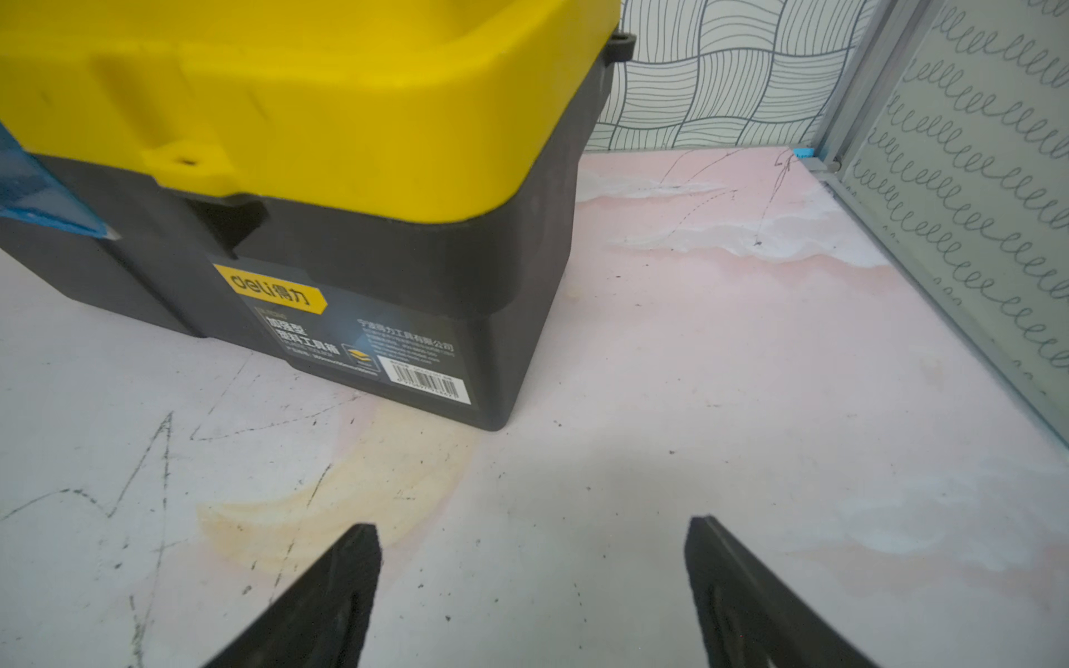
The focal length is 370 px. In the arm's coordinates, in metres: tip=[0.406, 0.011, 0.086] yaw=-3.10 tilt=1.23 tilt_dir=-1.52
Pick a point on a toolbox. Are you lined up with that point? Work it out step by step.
Toolbox: at (347, 114)
Going straight down, the gripper lands at: (536, 600)
Gap right in the picture: about -0.031 m
Gap up in the picture: about 0.042 m
Picture right, in the arm's axes = (cos(yaw), sin(yaw)) = (cos(-3.10), sin(-3.10)) = (-0.999, -0.042)
Picture up, in the arm's axes = (-sin(yaw), cos(yaw)) = (0.042, -0.999)
Move = gap right * picture right + gap up * picture up = -0.031 * (-0.999, -0.042) + 0.042 * (0.042, -0.999) = (0.033, -0.041) m
Goal = tip + move = (0.406, 0.011) + (0.033, -0.041) = (0.439, -0.030) m
Length of the move = sqrt(0.033^2 + (-0.041)^2) = 0.053 m
Lined up (within 0.02 m)? 0.053 >= 0.02, so no
